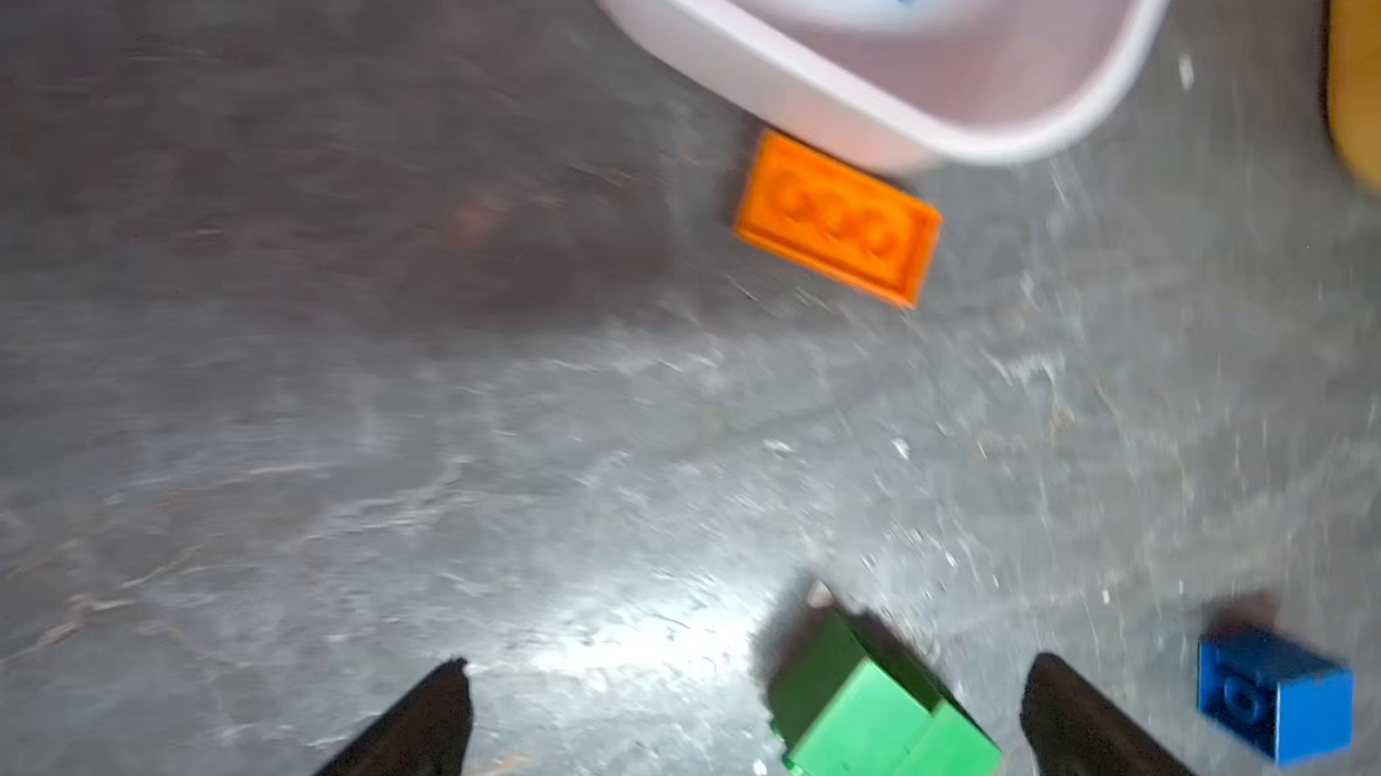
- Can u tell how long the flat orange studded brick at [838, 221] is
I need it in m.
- It comes to about 0.068 m.
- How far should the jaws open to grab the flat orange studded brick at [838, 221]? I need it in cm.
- roughly 3.4 cm
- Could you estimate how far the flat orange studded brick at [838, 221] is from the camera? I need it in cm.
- About 18.9 cm.
